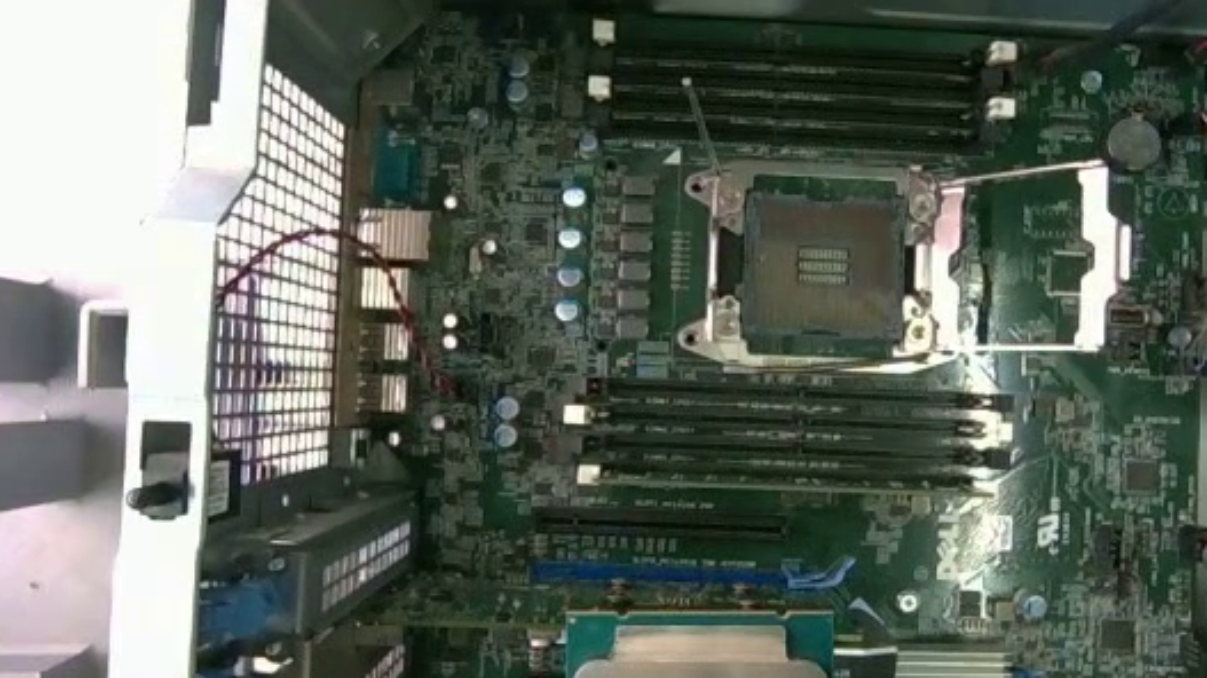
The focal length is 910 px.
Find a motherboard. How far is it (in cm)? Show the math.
Position in the image: (811, 317)
Edges: (368, 418), (1195, 427)
Size in the image = √((1195 − 368)² + (427 − 418)²) = 827 px
True size ≈ 30.2 cm
Depth = focal length × true size / size in the image = 910 × 30.2 / 827 = 33.2 cm
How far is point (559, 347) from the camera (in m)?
0.33
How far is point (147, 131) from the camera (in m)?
0.35
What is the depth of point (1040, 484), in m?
0.33
